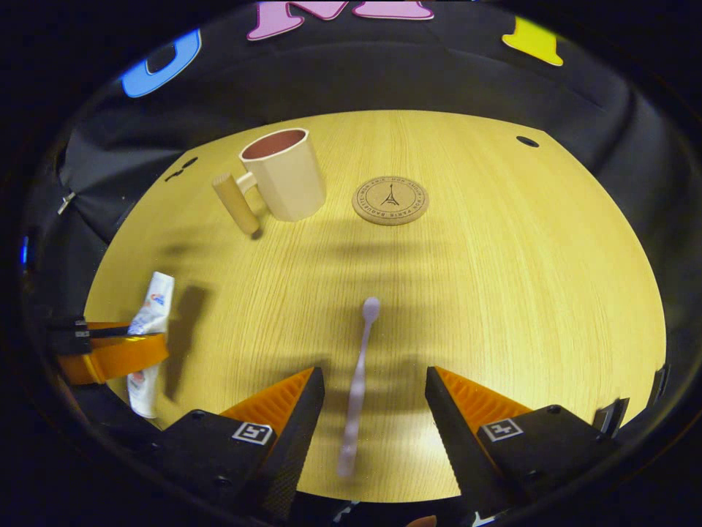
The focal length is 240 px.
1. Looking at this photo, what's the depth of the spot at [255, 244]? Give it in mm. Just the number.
261
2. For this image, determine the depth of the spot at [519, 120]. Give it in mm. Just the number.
358
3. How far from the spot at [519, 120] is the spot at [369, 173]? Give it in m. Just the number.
0.47
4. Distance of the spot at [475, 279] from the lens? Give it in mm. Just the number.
196
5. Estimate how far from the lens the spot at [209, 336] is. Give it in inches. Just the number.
8
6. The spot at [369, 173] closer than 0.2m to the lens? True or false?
false
